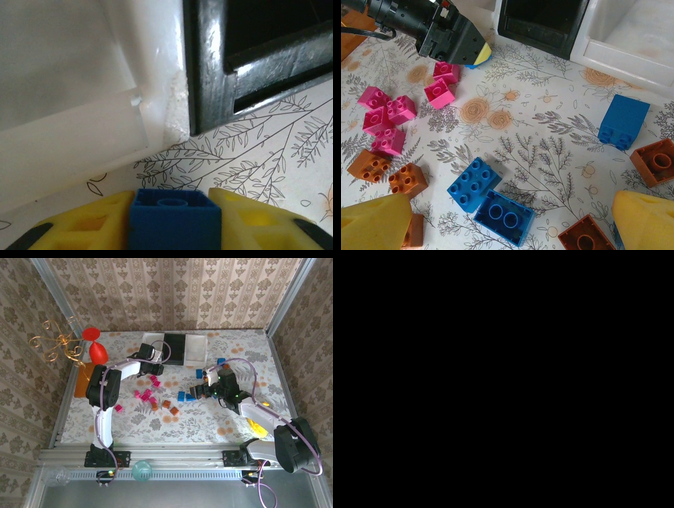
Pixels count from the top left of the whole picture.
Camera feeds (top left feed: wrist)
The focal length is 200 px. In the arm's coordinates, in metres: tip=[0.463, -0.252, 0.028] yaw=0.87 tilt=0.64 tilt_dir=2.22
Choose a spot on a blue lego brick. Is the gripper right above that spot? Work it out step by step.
Blue lego brick: at (173, 216)
Going straight down, the gripper lands at: (172, 199)
Offset right in the image ≈ -0.004 m
Offset up in the image ≈ 0.000 m
Image right, in the arm's axes = (cos(yaw), sin(yaw)) = (cos(0.87), sin(0.87)) = (0.645, 0.764)
Image up, in the arm's axes = (-sin(yaw), cos(yaw)) = (-0.764, 0.645)
Move = offset right * image right + offset up * image up = -0.004 * (0.645, 0.764) + 0.000 * (-0.764, 0.645) = (-0.003, -0.003) m
Goal = tip + move = (0.463, -0.252) + (-0.003, -0.003) = (0.460, -0.255) m
Distance to move = sqrt((-0.003)^2 + (-0.003)^2) = 0.004 m
Lined up (within 0.02 m)? 0.004 < 0.02, so yes
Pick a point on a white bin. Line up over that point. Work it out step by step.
White bin: at (73, 78)
Going straight down, the gripper lands at: (172, 199)
Offset right in the image ≈ -0.046 m
Offset up in the image ≈ 0.058 m
Image right, in the arm's axes = (cos(yaw), sin(yaw)) = (cos(0.87), sin(0.87)) = (0.645, 0.764)
Image up, in the arm's axes = (-sin(yaw), cos(yaw)) = (-0.764, 0.645)
Move = offset right * image right + offset up * image up = -0.046 * (0.645, 0.764) + 0.058 * (-0.764, 0.645) = (-0.074, 0.002) m
Goal = tip + move = (0.463, -0.252) + (-0.074, 0.002) = (0.389, -0.250) m
Distance to move = sqrt((-0.074)^2 + 0.002^2) = 0.074 m
Lined up already (within 0.02 m)? 0.074 >= 0.02, so no
